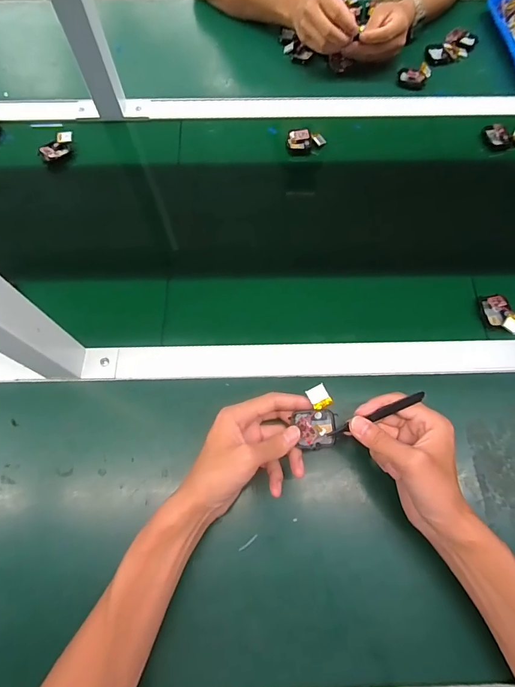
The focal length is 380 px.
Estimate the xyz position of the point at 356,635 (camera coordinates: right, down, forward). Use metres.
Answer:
(0.094, 0.276, 0.358)

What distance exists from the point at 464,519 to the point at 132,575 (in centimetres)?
28.8

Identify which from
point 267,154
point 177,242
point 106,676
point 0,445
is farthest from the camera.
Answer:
point 177,242

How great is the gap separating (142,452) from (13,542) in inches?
5.96

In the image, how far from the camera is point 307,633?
357 mm

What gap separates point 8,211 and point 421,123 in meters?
0.696

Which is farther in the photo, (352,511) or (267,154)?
(267,154)

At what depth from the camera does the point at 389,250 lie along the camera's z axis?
1.321m

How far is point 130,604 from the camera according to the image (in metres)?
0.319

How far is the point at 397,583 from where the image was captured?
37.5 centimetres

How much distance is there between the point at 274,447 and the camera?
35.9cm

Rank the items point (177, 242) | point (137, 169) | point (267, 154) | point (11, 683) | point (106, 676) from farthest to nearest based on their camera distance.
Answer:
point (177, 242)
point (137, 169)
point (267, 154)
point (11, 683)
point (106, 676)

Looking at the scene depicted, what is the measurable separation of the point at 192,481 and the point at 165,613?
0.417 feet

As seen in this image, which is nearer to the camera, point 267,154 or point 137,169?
point 267,154

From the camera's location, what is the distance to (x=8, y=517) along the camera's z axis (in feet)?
1.314

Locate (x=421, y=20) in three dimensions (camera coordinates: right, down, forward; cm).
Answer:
(28.7, -56.6, 65.6)

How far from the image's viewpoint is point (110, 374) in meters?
0.454

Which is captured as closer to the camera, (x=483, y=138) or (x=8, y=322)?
(x=8, y=322)

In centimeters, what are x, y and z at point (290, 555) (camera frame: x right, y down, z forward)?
(3.4, 21.5, 38.6)

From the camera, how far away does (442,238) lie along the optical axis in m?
1.292

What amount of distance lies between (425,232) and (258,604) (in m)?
1.248

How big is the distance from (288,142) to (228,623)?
0.628 metres

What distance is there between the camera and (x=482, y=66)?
65.8 centimetres
